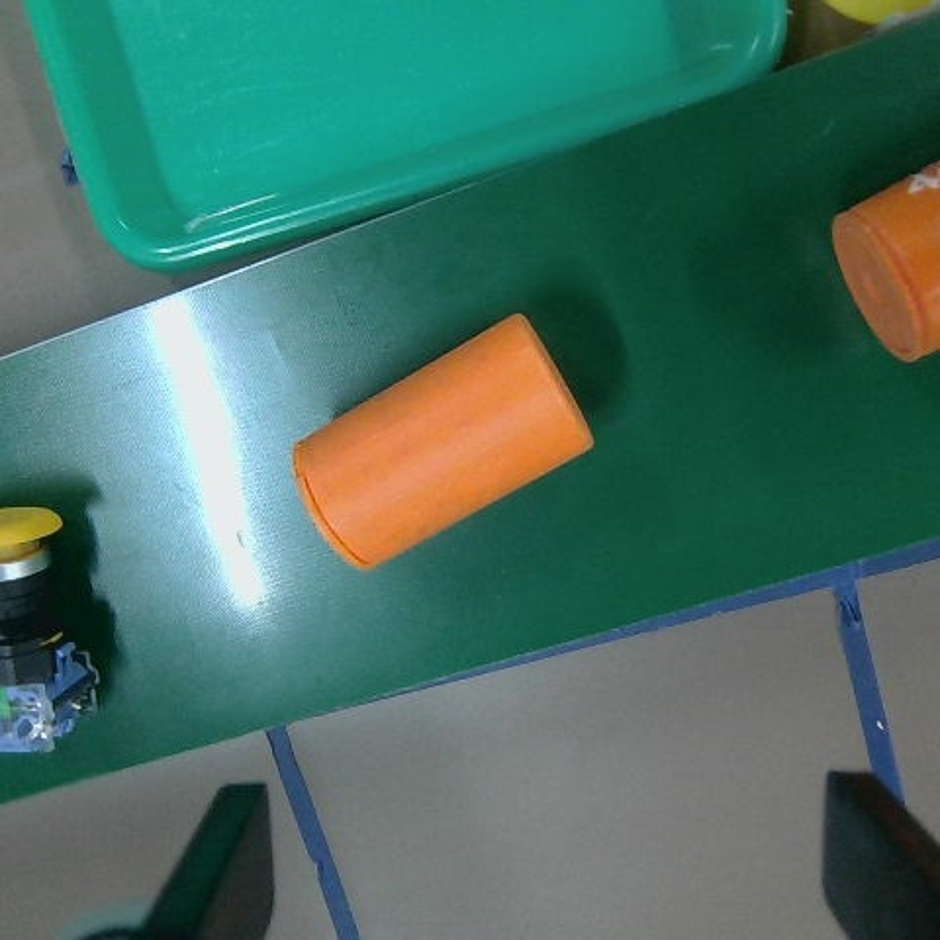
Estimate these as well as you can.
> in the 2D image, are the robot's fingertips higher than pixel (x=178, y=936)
Yes.
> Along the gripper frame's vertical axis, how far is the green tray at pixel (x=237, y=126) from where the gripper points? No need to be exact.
The gripper's vertical error to the green tray at pixel (x=237, y=126), expressed in its own frame, is 168 mm up.
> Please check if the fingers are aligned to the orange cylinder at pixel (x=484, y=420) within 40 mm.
no
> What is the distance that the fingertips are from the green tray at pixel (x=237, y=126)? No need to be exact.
Close to 287 mm.
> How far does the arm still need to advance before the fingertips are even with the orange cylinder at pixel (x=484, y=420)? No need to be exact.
Approx. 88 mm.
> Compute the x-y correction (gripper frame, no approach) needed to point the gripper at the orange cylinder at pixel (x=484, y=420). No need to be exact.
The gripper should go 9 mm to the left and 62 mm up.
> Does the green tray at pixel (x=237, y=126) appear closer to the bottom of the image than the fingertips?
No.
